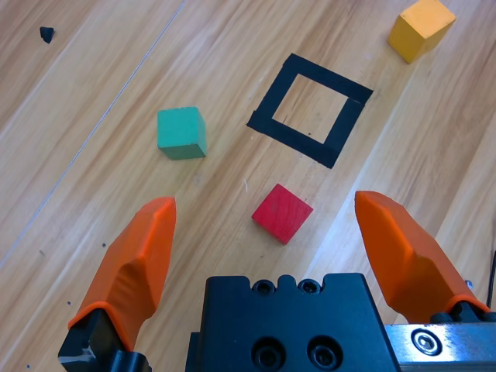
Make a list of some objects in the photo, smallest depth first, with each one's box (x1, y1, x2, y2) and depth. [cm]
1. small black plastic piece: [185, 274, 401, 372], 6.8 cm
2. red cube: [252, 184, 313, 244], 27.4 cm
3. green cube: [157, 107, 207, 160], 29.8 cm
4. orange cube: [388, 0, 456, 63], 30.0 cm
5. black tape square: [246, 53, 373, 168], 32.2 cm
6. small black plastic piece: [40, 26, 55, 43], 38.6 cm

